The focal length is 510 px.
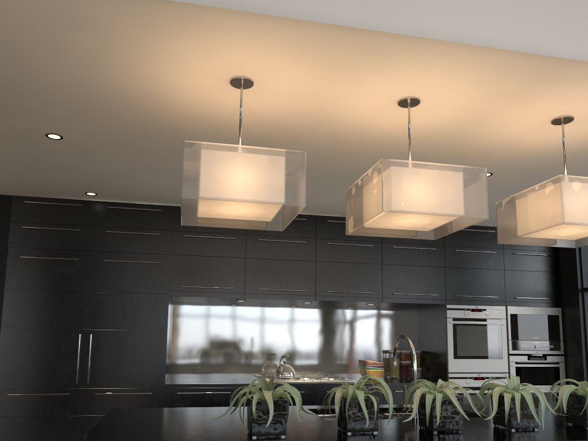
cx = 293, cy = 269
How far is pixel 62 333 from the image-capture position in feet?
15.0

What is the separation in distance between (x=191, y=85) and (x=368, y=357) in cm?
405

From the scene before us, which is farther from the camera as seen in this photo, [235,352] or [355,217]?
[235,352]

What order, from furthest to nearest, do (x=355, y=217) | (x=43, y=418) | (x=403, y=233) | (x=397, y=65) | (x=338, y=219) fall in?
(x=338, y=219)
(x=43, y=418)
(x=403, y=233)
(x=355, y=217)
(x=397, y=65)

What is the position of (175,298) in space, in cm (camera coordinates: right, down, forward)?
(-120, 30, 512)

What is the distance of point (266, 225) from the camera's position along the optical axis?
2.75 m

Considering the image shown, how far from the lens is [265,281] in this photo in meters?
5.01

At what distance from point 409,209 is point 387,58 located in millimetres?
695

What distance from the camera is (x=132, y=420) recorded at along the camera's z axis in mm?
2405

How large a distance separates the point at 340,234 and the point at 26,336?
310cm

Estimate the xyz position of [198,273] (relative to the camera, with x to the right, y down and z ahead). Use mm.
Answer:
(-922, 44, 4887)

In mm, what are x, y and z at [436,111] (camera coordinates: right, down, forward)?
(800, -886, 2843)

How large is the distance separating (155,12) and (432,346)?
15.1ft

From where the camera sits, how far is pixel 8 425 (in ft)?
14.4

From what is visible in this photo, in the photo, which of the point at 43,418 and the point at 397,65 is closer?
the point at 397,65

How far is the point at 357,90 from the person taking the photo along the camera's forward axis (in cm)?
262

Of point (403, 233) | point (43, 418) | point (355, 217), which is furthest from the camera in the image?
point (43, 418)

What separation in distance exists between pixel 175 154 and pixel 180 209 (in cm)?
142

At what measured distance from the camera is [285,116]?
2.93 m

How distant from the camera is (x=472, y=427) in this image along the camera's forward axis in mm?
2317

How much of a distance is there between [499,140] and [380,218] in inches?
49.0

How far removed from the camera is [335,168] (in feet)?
12.5

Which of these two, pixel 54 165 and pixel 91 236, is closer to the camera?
pixel 54 165
